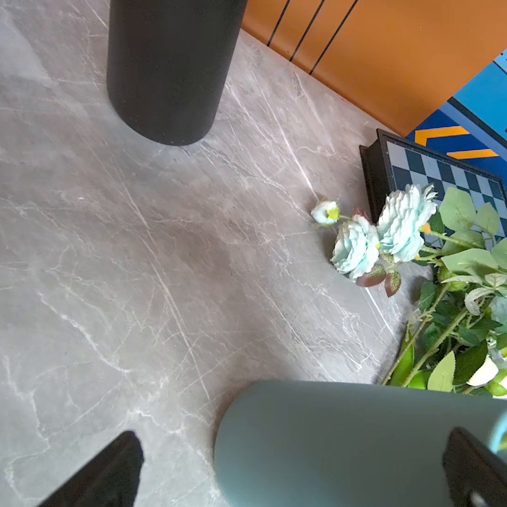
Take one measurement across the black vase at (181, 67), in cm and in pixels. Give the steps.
True size ~ 10.0 cm
Endpoints: (107, 64), (228, 70)
Size in the image = sqrt((228 - 107)**2 + (70 - 64)**2) = 121 px
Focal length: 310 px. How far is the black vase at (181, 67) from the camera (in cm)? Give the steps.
Distance from the camera = focal length * true size / size in the image = 310 * 10.0 / 121 = 25.6 cm
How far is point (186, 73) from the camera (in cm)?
24.6
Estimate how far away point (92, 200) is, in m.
0.263
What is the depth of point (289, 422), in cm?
18.5
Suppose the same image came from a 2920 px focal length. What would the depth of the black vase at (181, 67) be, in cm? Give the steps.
Distance from the camera = focal length * true size / size in the image = 2920 * 10.0 / 121 = 241.3 cm
